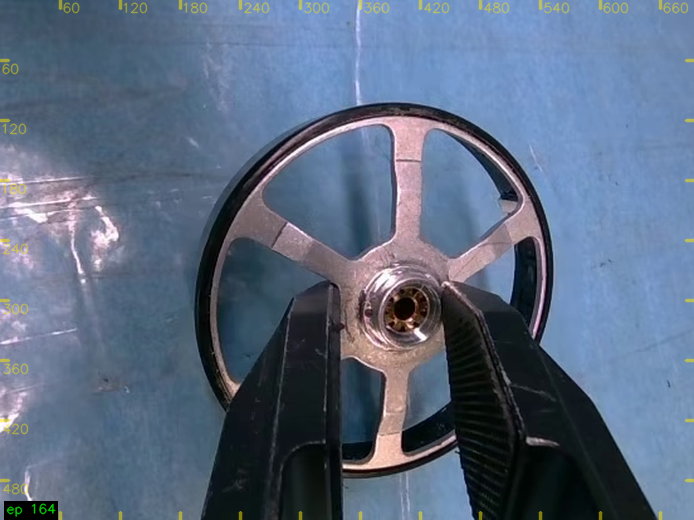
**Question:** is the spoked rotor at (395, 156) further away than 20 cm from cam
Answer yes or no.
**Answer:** No

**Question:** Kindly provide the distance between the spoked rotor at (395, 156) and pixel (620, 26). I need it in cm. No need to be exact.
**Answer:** 18 cm

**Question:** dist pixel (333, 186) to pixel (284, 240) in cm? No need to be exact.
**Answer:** 4 cm

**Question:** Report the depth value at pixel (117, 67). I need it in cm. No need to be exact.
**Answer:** 11 cm

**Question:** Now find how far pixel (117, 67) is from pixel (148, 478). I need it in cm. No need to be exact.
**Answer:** 9 cm

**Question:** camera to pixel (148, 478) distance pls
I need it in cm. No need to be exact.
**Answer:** 11 cm

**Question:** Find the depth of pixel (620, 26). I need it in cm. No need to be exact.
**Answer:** 21 cm

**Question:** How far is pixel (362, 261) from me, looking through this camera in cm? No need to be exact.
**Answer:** 10 cm

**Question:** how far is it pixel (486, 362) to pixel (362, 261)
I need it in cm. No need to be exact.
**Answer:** 3 cm

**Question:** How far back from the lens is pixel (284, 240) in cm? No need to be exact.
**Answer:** 10 cm

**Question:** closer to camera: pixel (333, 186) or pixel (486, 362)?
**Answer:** Pixel (486, 362)

